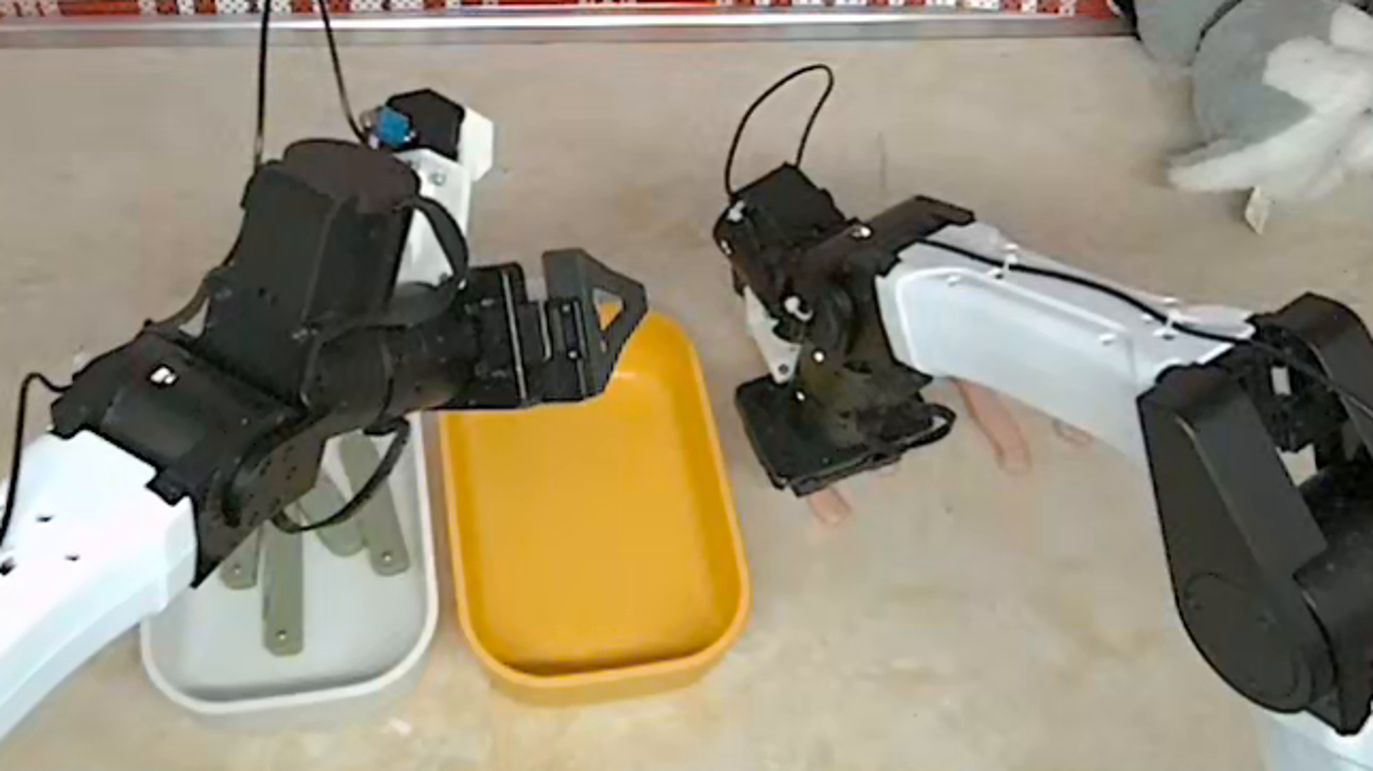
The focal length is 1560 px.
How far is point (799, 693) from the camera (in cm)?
90.2
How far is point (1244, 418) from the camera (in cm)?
54.9
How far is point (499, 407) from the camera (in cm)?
69.3
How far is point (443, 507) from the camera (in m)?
0.902
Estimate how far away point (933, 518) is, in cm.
97.1
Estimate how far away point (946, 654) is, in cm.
91.0
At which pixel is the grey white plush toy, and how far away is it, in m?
(1299, 92), 1.041 m
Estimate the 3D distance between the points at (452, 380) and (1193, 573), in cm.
30.9
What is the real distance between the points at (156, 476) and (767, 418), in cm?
44.0
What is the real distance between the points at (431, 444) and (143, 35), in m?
0.539
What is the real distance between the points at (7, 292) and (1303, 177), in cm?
90.8
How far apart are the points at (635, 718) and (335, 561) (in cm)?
20.5
